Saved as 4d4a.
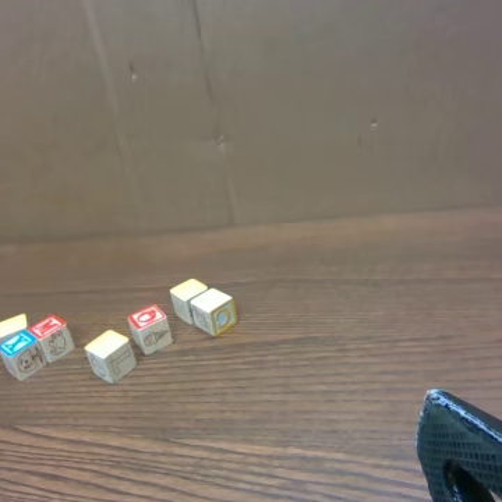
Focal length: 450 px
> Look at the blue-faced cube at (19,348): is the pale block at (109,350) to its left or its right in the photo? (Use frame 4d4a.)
Right.
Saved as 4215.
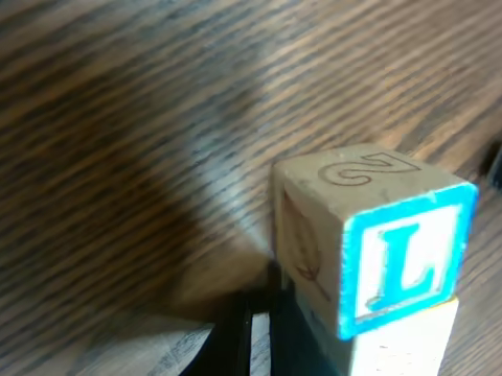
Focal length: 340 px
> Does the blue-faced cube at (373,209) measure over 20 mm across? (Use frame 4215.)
Yes.
